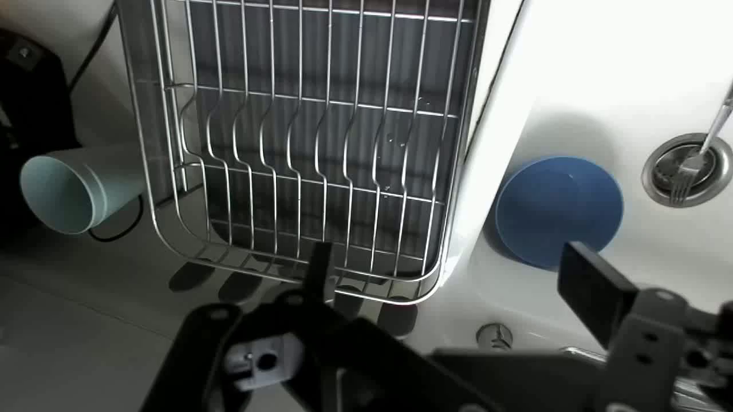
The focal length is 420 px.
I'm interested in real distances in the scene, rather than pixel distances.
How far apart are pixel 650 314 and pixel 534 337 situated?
479 millimetres

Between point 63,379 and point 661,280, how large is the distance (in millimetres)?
864

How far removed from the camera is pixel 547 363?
93 mm

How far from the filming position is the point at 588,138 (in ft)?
2.015

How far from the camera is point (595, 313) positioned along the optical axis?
13.5 centimetres

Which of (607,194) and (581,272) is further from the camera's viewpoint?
(607,194)

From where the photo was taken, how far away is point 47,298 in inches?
25.67

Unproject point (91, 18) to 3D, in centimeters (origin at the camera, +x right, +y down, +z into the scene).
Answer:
(-38.2, -26.2, 57.7)

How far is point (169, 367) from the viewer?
8.9cm

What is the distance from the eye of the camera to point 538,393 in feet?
0.276

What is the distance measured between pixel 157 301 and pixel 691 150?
2.715ft

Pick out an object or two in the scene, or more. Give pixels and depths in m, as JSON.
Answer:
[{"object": "blue bowl", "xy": [558, 208], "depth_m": 0.649}]

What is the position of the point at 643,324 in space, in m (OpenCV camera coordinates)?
(0.063, 0.027, 0.096)

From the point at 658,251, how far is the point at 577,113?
0.255 metres

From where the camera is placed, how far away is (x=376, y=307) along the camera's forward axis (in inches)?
22.76

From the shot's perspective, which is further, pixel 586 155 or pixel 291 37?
pixel 586 155

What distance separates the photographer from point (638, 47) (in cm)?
55.5

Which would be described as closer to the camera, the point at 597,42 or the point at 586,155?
the point at 597,42
